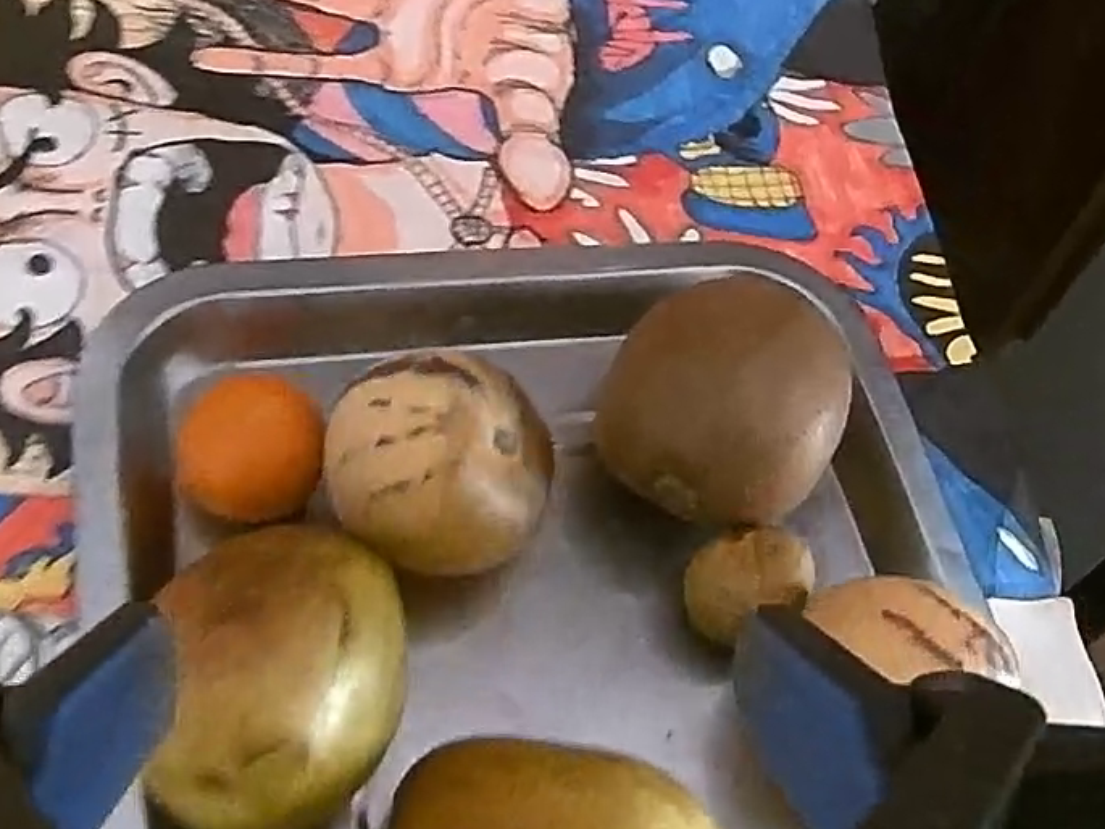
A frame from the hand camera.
Should the camera swing left or right to carry the brown kiwi at (x=723, y=400) away from the centre of the view?
[A] left [B] right
[A] left
Scanning the image like a line of English text, which would you come to first, the brown kiwi at (x=723, y=400) or the round tan melon at (x=439, y=484)?
[A] the brown kiwi [B] the round tan melon
[B] the round tan melon
